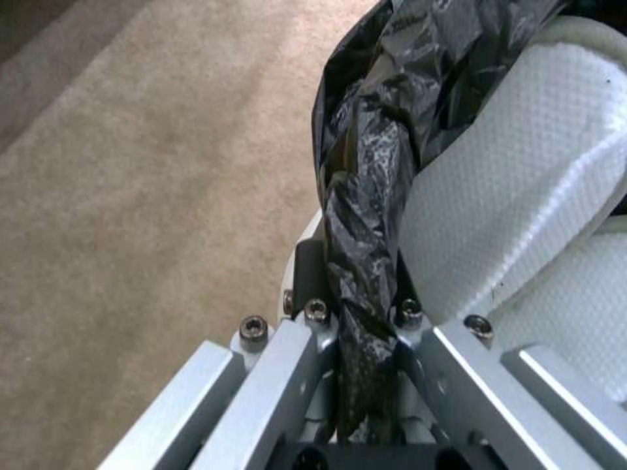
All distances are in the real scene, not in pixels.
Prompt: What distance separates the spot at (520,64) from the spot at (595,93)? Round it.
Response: 3 centimetres.

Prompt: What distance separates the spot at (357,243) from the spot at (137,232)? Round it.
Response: 48 centimetres.

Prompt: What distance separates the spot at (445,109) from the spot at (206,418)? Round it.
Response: 11 centimetres.

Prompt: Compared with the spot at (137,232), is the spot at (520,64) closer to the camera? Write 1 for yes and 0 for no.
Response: 1

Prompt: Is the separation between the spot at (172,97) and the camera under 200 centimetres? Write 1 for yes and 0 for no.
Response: 1

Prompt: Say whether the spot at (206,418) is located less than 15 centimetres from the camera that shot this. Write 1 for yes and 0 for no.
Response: 1

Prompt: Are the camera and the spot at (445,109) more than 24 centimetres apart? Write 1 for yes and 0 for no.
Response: 0

